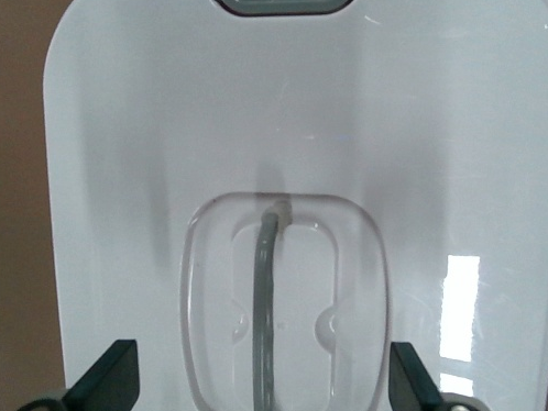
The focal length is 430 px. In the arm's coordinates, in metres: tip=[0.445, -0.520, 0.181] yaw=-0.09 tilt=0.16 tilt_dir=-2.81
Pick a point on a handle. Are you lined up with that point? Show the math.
Handle: at (265, 321)
Where the gripper would land: (268, 353)
Offset right in the picture ≈ 0.000 m
Offset up in the picture ≈ 0.013 m
Picture right, in the arm's axes = (cos(yaw), sin(yaw)) = (cos(-0.09), sin(-0.09)) = (0.996, -0.090)
Picture up, in the arm's axes = (-sin(yaw), cos(yaw)) = (0.090, 0.996)
Move = offset right × picture right + offset up × picture up = 0.000 × (0.996, -0.090) + 0.013 × (0.090, 0.996) = (0.001, 0.013) m
Goal = tip + move = (0.445, -0.520) + (0.001, 0.013) = (0.446, -0.507) m
Distance to move = √(0.001² + 0.013²) = 0.013 m
Lined up (within 0.02 m)? 0.013 < 0.02, so yes
